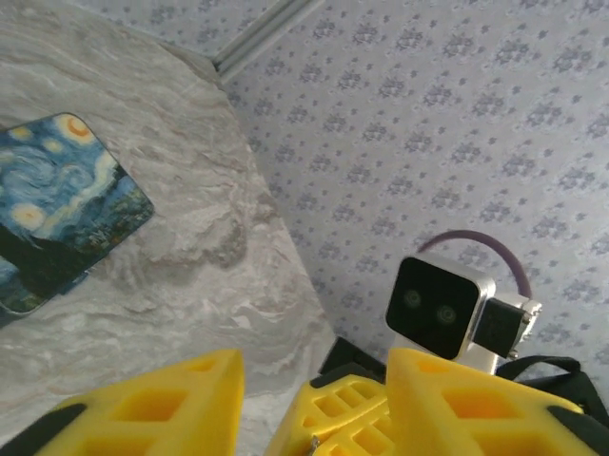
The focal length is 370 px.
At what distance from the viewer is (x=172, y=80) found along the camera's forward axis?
0.645 meters

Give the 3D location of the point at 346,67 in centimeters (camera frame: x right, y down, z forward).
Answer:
(7.4, -31.6, 73.2)

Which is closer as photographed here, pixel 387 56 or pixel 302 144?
pixel 387 56

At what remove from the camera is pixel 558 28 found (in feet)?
1.894

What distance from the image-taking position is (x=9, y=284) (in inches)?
10.43

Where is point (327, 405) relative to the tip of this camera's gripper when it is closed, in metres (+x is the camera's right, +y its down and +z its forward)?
(0.006, 0.034, 0.052)

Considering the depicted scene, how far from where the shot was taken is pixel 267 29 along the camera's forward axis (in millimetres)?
773

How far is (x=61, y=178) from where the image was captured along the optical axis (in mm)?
329

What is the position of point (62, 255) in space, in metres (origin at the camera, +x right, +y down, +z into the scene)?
(-0.202, 0.022, 0.303)

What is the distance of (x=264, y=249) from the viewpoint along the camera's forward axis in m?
0.666

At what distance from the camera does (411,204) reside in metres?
0.715

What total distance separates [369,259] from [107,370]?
52.0 cm

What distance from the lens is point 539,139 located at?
0.610 metres

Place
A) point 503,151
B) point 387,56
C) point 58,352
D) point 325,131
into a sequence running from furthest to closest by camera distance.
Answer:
point 325,131 > point 387,56 > point 503,151 > point 58,352

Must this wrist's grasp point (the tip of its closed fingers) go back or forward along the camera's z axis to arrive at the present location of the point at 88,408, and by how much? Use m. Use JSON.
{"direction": "back", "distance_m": 0.030}

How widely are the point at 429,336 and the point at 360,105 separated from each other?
0.626 metres

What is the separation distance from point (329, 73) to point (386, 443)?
730mm

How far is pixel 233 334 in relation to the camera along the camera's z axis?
20.68 inches

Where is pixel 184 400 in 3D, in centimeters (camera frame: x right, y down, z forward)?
(-2.2, 3.1, 6.6)

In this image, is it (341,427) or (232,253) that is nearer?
(341,427)

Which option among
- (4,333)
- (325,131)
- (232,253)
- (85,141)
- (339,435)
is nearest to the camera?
(339,435)

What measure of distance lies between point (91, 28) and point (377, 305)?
684 mm

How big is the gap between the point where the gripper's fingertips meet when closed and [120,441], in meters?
0.046

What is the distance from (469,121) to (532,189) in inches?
6.20

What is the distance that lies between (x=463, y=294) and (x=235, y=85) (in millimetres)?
802

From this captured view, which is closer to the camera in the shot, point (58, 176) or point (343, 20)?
point (58, 176)

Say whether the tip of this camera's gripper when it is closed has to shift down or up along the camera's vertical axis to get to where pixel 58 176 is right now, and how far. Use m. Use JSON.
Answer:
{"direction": "up", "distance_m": 0.082}
